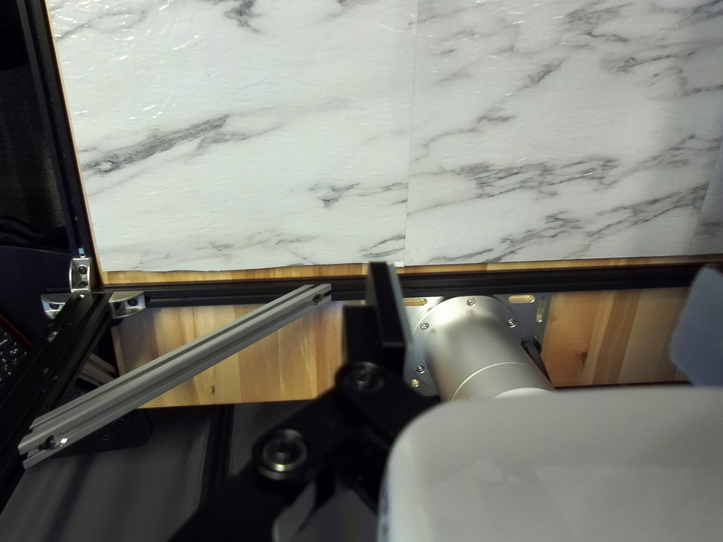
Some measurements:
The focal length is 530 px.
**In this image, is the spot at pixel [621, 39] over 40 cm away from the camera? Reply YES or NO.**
YES

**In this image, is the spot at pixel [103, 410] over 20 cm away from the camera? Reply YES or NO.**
YES

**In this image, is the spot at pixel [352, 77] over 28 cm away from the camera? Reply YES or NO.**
YES

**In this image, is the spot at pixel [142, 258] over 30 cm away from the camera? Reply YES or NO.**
YES

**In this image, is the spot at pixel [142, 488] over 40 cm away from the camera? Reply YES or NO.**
YES

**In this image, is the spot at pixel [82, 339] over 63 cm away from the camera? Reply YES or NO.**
NO

